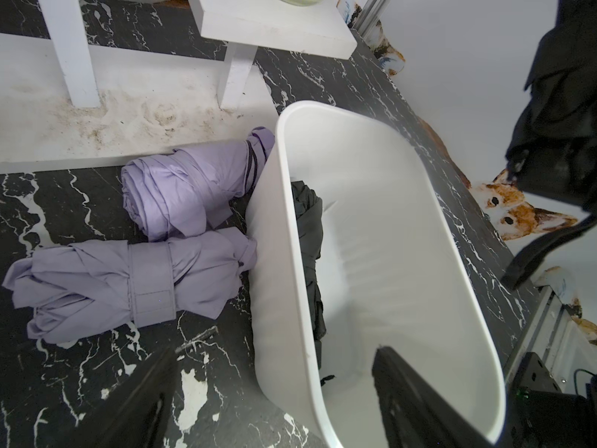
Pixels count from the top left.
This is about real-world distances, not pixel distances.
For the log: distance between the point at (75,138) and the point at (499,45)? 28.4 in
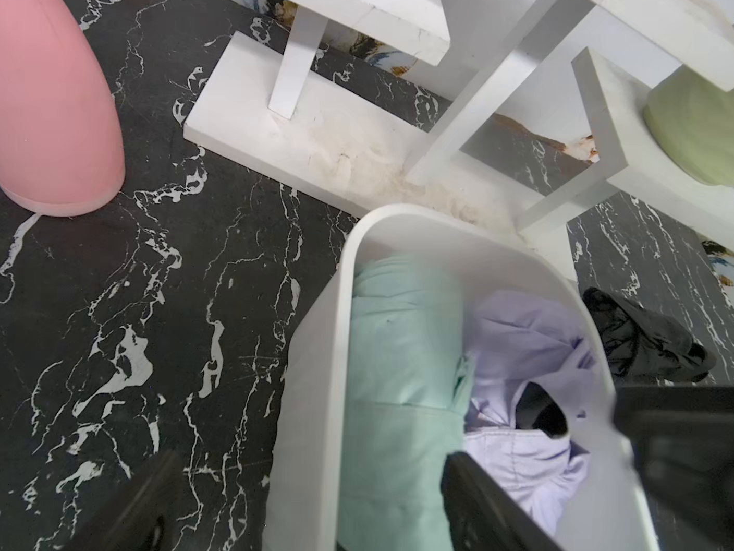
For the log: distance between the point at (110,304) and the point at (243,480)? 5.6 in
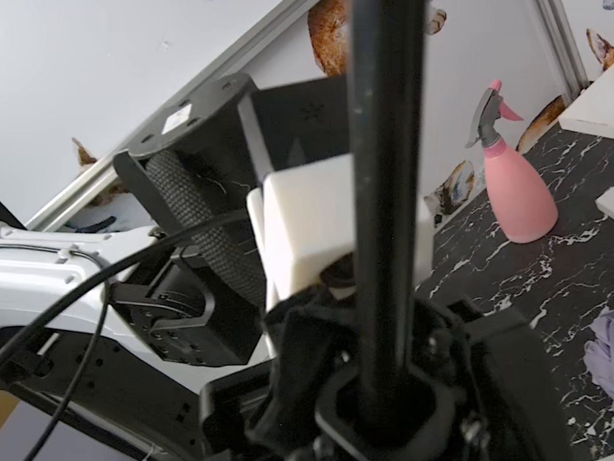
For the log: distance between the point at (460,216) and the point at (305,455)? 28.6 in
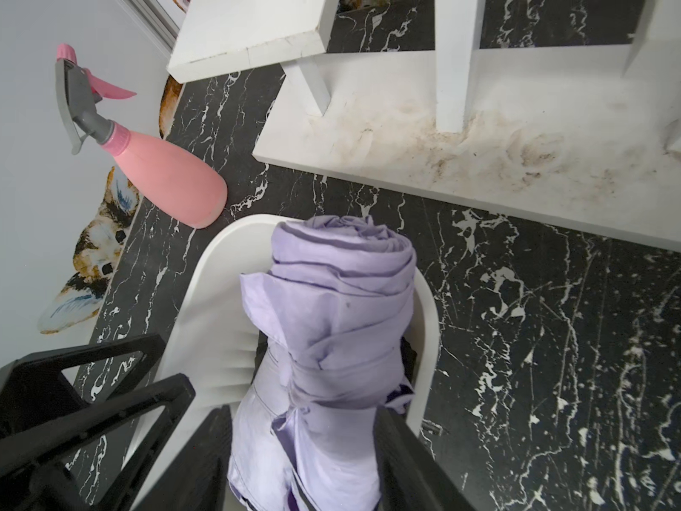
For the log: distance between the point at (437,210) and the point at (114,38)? 22.6 in
